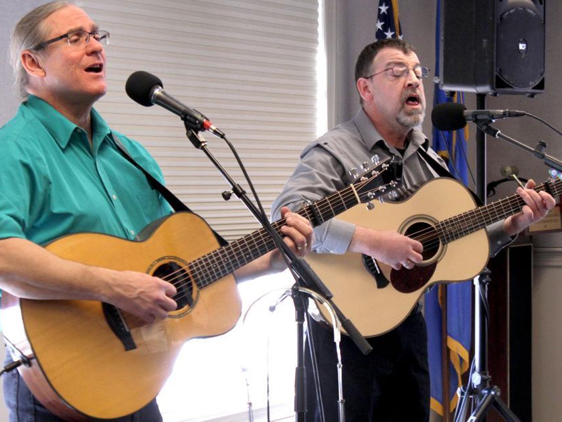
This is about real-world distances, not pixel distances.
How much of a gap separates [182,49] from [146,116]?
0.37 metres

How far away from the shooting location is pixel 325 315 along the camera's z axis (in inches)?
92.4

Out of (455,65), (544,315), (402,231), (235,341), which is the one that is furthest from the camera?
(544,315)

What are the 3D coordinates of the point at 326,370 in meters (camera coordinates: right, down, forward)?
(0.15, 0.53, 2.40)

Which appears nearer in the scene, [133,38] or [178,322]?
[178,322]

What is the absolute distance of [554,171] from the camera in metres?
2.43

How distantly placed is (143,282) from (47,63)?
61 centimetres

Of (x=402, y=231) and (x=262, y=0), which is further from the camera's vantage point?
(x=262, y=0)

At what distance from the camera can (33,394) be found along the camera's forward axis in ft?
5.34

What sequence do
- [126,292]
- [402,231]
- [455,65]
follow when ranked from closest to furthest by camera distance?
[126,292] < [402,231] < [455,65]

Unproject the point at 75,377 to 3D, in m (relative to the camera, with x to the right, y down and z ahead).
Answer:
(-0.46, 0.37, 1.62)

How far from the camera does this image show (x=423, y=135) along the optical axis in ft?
9.09

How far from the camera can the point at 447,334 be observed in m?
3.84

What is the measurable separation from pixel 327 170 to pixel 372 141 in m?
0.26

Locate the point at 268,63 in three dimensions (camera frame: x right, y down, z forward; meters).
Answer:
(-0.06, -0.75, 3.69)

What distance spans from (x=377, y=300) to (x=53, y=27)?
1.35 meters

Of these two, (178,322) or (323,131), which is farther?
(323,131)

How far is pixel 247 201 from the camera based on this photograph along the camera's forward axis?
5.26 ft

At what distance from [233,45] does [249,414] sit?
210cm

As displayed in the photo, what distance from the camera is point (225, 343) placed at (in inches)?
143

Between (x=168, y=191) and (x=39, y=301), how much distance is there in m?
0.51

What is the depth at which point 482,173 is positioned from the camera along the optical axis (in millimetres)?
2860

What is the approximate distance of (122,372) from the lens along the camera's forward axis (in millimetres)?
1695
